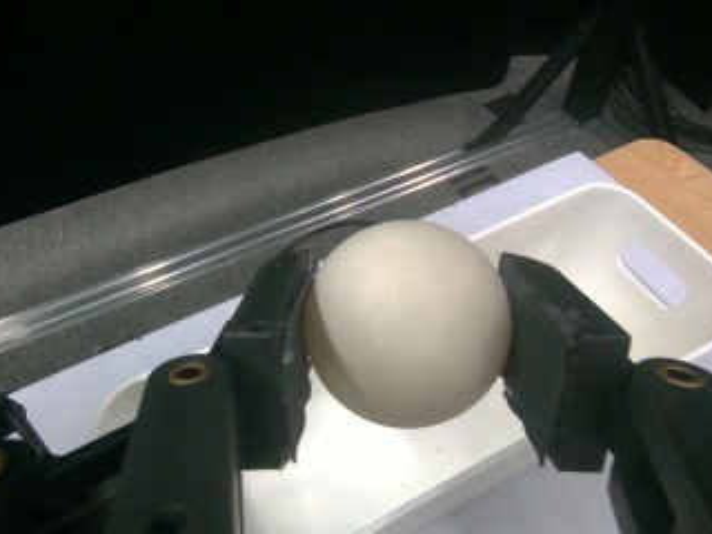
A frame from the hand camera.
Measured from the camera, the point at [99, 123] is 1.032 m away.
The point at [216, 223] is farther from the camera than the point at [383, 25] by 0.207 m.
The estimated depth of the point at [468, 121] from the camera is 1.453 m.
